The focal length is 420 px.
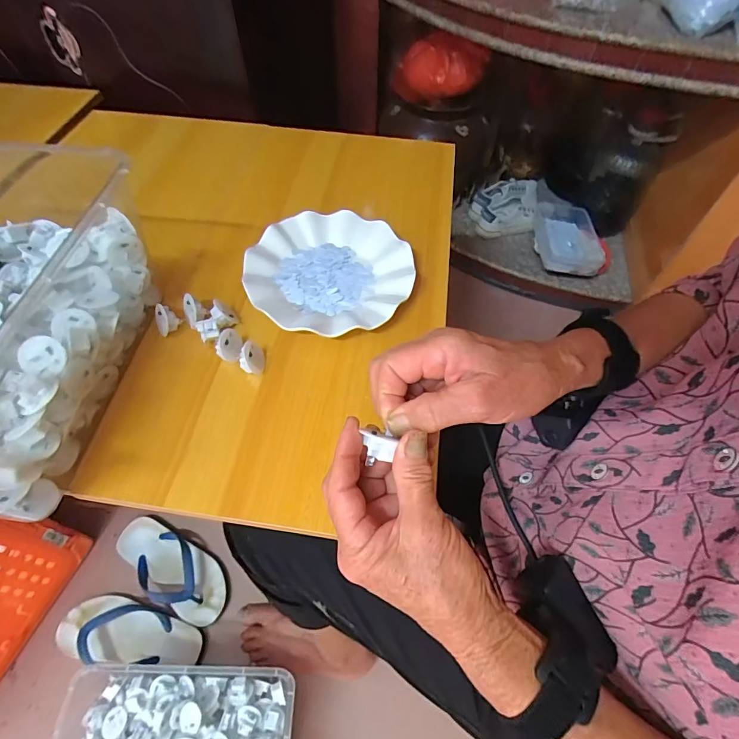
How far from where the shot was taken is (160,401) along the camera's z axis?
1.331 feet

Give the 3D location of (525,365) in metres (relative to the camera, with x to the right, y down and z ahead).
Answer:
(0.096, -0.002, 0.261)

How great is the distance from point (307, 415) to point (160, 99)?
28.23 inches

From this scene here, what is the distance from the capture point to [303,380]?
42.8cm

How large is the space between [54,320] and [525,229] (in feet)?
3.818

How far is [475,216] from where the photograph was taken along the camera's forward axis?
125.5 cm

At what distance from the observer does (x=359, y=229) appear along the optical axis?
52.0 centimetres

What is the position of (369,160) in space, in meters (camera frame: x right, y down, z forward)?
(0.001, -0.358, 0.724)

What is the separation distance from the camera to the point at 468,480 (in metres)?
0.488

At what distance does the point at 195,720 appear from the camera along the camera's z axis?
0.527 meters

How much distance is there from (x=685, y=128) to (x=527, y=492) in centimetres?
99.9

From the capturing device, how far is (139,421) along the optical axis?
39.4 cm

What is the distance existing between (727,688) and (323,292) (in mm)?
416

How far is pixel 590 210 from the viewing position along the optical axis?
3.945ft

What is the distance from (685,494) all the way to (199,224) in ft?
1.829

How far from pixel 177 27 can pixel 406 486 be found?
0.849m

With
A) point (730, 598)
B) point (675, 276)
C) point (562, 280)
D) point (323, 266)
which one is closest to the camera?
point (730, 598)

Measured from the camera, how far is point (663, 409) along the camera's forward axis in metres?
0.276

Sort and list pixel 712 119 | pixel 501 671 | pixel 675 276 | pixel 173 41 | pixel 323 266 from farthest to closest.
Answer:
pixel 675 276
pixel 712 119
pixel 173 41
pixel 323 266
pixel 501 671

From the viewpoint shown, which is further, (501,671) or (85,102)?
(85,102)

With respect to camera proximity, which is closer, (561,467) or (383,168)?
(561,467)

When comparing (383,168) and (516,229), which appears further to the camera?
(516,229)

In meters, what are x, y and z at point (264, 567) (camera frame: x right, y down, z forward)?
(-0.098, 0.185, 0.396)
